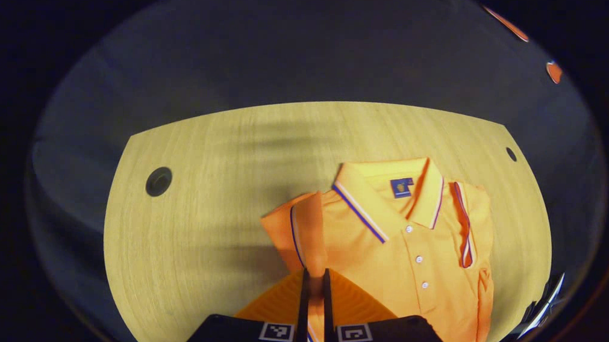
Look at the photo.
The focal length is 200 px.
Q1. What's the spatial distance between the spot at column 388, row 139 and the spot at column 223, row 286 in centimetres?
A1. 34.5 centimeters

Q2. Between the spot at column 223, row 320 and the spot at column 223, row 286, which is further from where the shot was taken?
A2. the spot at column 223, row 286

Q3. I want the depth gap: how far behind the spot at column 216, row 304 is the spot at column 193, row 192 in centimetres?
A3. 8.0 centimeters

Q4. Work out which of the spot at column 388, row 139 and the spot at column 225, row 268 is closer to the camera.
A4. the spot at column 225, row 268

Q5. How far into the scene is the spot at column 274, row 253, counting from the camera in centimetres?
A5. 20.0 centimeters

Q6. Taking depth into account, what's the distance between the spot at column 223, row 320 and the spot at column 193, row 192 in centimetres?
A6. 22.4 centimeters

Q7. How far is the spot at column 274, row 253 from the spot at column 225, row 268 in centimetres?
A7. 6.5 centimeters

